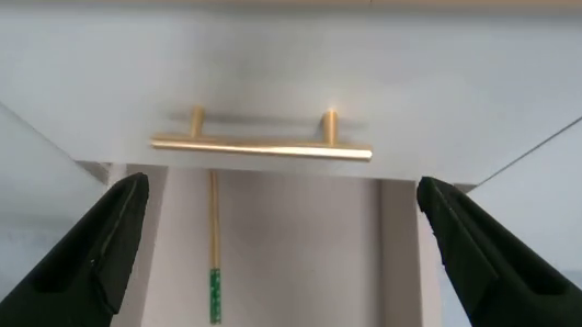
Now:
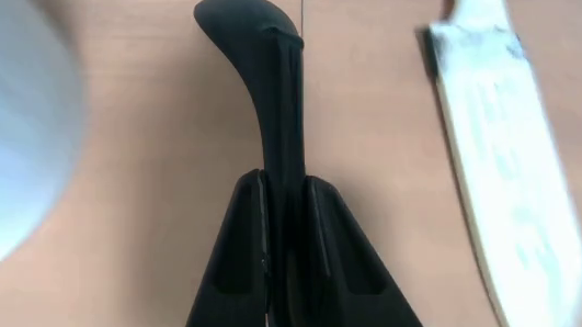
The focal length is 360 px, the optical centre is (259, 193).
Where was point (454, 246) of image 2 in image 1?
out of view
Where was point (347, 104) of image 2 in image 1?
out of view
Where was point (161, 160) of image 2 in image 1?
out of view
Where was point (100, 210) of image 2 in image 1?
out of view
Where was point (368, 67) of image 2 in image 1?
out of view
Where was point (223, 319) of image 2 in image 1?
on the gripper
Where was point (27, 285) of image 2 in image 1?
out of view
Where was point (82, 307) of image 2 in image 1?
out of view
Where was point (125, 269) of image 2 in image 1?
out of view
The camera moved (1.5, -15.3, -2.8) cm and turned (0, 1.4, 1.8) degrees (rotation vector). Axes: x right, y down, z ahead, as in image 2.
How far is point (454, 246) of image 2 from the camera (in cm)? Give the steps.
In image 1: out of view, so can't triangulate
Depth by eye ≈ 18.4 cm
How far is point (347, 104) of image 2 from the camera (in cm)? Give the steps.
In image 1: out of view, so can't triangulate
Depth by eye ≈ 21.2 cm
